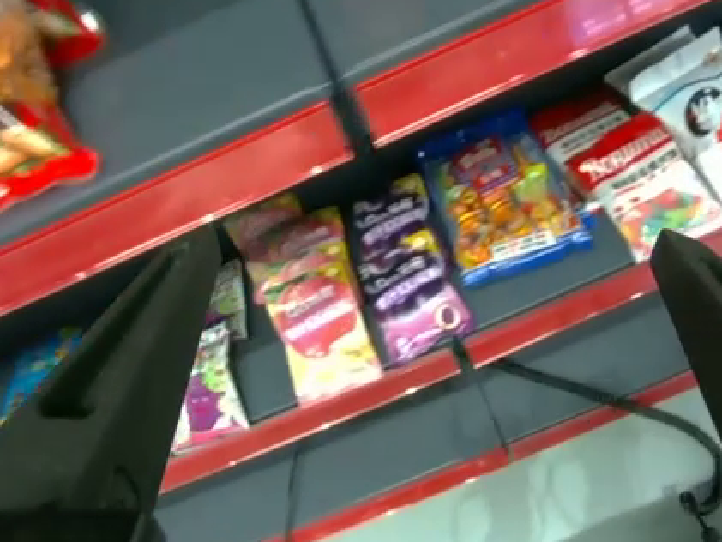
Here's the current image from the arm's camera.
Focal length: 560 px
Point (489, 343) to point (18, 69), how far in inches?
20.9
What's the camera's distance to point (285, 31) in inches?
15.5
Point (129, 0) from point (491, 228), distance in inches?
17.8
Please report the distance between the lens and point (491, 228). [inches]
27.6
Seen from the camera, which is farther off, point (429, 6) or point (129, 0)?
point (129, 0)
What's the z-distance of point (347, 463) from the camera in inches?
41.0
